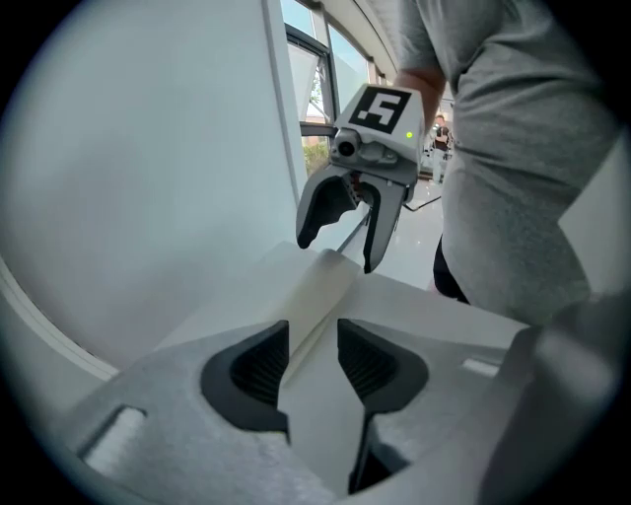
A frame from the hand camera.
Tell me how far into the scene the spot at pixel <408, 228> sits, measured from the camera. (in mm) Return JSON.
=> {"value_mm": 1690}
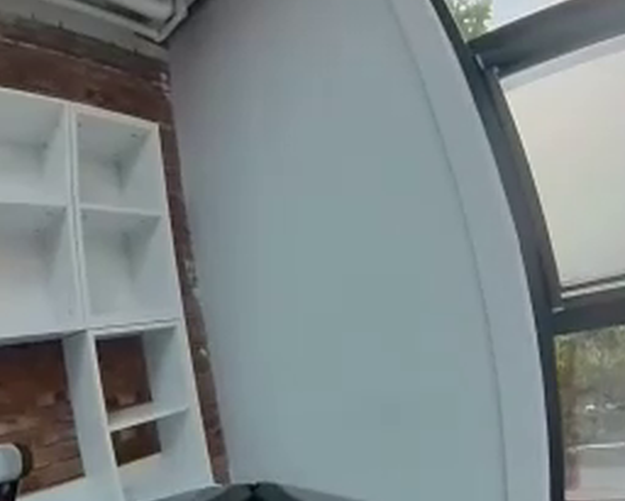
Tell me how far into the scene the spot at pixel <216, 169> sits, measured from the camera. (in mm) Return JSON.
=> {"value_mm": 1411}
